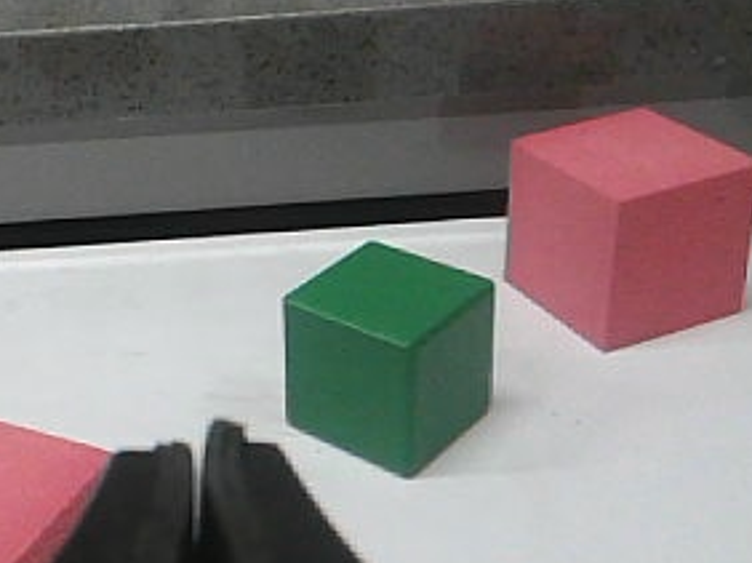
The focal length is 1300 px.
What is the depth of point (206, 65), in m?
0.507
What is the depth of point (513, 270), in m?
0.490
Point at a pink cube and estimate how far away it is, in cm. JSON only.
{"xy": [633, 206], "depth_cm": 42.7}
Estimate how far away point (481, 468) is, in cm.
39.9
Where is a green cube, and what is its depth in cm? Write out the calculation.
Position in the image: (390, 329)
Endpoints: (384, 465), (392, 249)
Size in the image = √((392 - 384)² + (465 - 249)²) = 216 px
Actual size ≈ 6.9 cm
Depth = focal length · actual size / size in the image = 1300 · 6.9 / 216 = 41.5 cm
